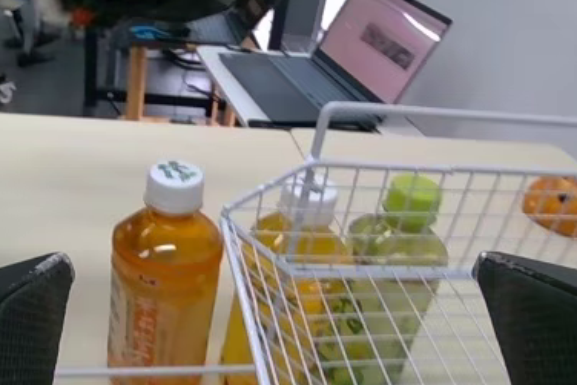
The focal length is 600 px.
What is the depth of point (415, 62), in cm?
101.2
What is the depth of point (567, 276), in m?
0.08
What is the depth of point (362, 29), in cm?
113.9
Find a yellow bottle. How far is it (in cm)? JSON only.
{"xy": [296, 232], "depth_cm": 31.9}
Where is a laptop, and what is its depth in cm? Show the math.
Location: (385, 32)
Endpoints: (261, 107), (430, 8)
Span in pixels = √((430 − 261)² + (107 − 8)²) = 196 px
Real span ≈ 35.3 cm
Distance from the camera = focal length × real span / span in pixels = 600 × 35.3 / 196 = 108.1 cm
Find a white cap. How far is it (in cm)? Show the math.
Location: (174, 186)
Endpoints: (146, 187), (203, 187)
Span in pixels = 203 − 146 = 57 px
Real span ≈ 3.1 cm
Distance from the camera = focal length × real span / span in pixels = 600 × 3.1 / 57 = 32.6 cm
